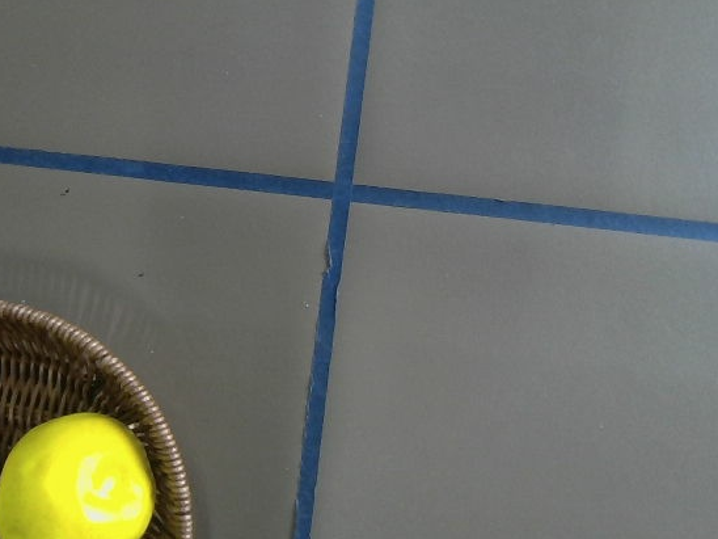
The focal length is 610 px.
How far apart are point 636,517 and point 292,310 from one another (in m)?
0.223

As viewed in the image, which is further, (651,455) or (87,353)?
(651,455)

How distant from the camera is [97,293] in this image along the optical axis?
351 mm

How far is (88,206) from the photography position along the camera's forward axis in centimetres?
35.0

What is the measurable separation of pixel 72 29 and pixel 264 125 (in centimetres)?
12.5

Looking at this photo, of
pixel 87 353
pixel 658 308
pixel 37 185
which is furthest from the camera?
pixel 37 185

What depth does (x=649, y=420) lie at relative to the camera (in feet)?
1.094

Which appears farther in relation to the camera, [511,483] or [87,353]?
[511,483]

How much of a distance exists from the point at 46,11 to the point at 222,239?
6.57 inches

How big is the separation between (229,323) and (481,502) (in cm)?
17.4

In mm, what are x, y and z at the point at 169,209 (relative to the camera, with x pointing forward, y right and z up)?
(347, -108, 35)

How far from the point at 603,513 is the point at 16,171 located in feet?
1.267

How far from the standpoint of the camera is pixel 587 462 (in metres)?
0.337

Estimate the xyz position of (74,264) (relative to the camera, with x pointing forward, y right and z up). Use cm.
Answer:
(35.2, -16.5, 0.3)

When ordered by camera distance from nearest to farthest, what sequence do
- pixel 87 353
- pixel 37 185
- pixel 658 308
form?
pixel 87 353
pixel 658 308
pixel 37 185

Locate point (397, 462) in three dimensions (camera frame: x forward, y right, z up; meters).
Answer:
(0.344, 0.022, -0.109)

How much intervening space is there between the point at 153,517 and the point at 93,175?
0.192 meters

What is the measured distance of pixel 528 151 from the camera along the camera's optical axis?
0.332 m

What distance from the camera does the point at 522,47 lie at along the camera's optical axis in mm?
330

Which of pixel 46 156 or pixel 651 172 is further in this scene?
pixel 46 156

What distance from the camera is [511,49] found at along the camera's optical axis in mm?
330

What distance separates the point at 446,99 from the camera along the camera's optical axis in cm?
33.4

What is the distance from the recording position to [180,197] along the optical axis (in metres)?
0.346
